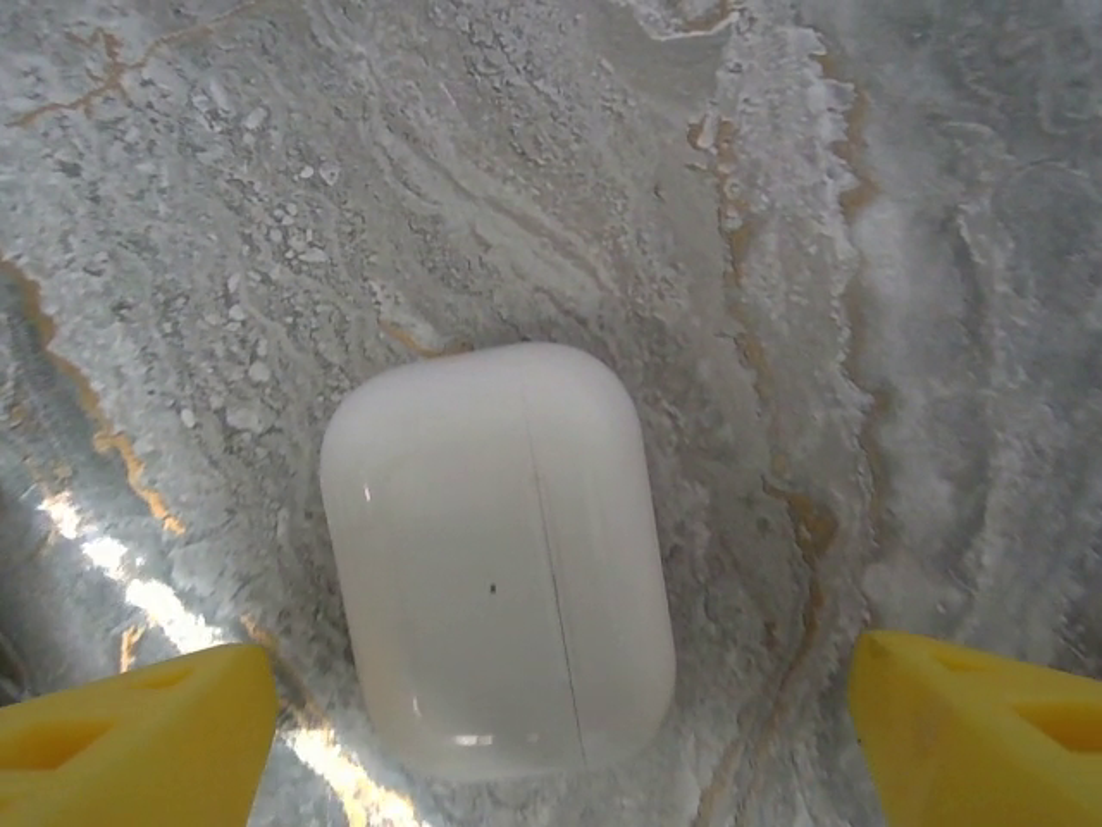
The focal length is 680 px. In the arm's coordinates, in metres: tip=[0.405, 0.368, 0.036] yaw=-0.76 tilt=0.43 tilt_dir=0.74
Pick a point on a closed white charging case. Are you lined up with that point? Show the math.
Closed white charging case: at (496, 552)
Spot straight below the gripper: (561, 668)
Error right in the picture ≈ -0.008 m
Error up in the picture ≈ 0.019 m
Picture right, in the arm's axes = (cos(yaw), sin(yaw)) = (cos(-0.76), sin(-0.76)) = (0.725, -0.689)
Picture up, in the arm's axes = (-sin(yaw), cos(yaw)) = (0.689, 0.725)
Move = error right × picture right + error up × picture up = -0.008 × (0.725, -0.689) + 0.019 × (0.689, 0.725) = (0.007, 0.019) m
Target = tip + move = (0.405, 0.368) + (0.007, 0.019) = (0.412, 0.387) m
Length of the move = √(0.007² + 0.019²) = 0.02025 m
Lined up (within 0.02 m)? 0.02025 ≥ 0.02, so no
